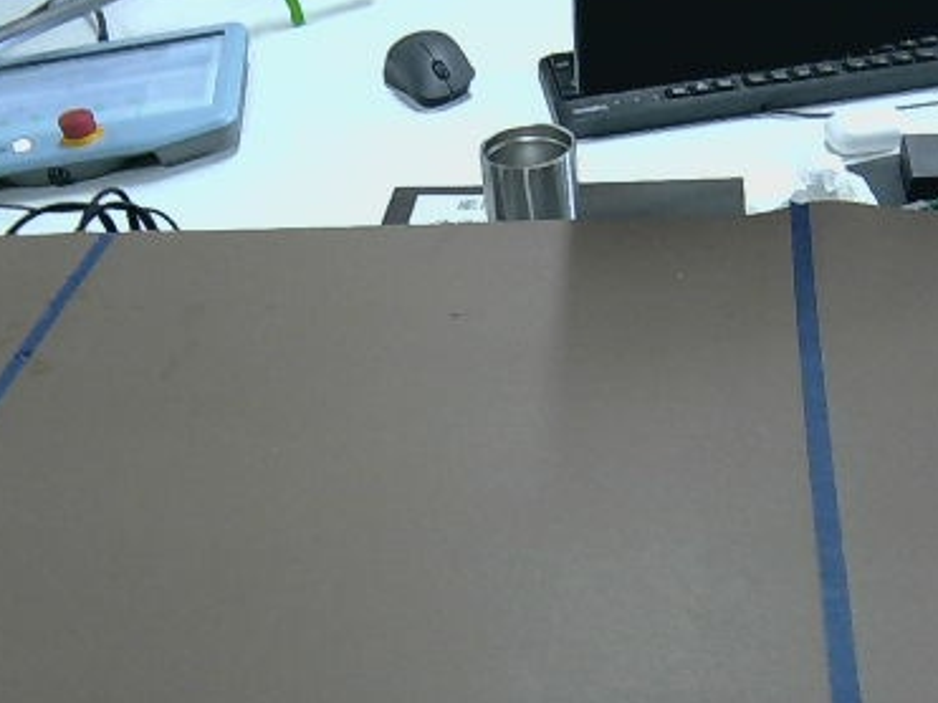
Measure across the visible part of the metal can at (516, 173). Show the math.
True size ≈ 5.4 cm
Edges: (481, 173), (575, 173)
Size in the image = 575 - 481 = 94 px
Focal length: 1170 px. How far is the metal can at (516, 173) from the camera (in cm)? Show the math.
Depth = focal length * true size / size in the image = 1170 * 5.4 / 94 = 67.2 cm
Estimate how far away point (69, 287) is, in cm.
62.6
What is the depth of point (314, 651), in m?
0.434
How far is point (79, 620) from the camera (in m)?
0.455
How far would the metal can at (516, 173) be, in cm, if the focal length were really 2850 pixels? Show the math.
Depth = focal length * true size / size in the image = 2850 * 5.4 / 94 = 163.7 cm
